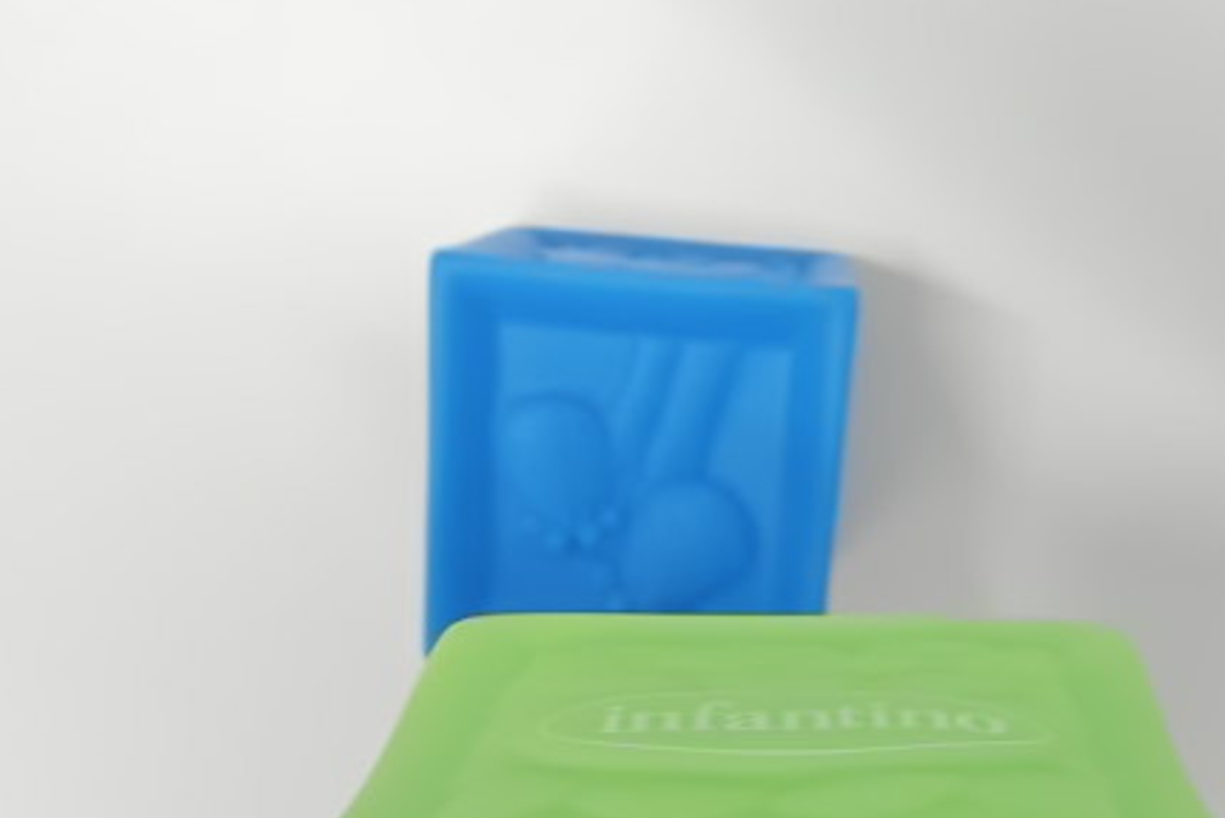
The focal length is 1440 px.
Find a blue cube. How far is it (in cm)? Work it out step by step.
Position in the image: (636, 394)
Opposite edges: (432, 435), (843, 439)
Size in pixels = sqrt((843 - 432)**2 + (439 - 435)**2) = 411 px
Physical size ~ 5.3 cm
Depth = focal length * physical size / size in pixels = 1440 * 5.3 / 411 = 18.6 cm
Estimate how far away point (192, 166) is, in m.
0.224
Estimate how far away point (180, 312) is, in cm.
23.0
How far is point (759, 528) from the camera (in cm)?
19.0
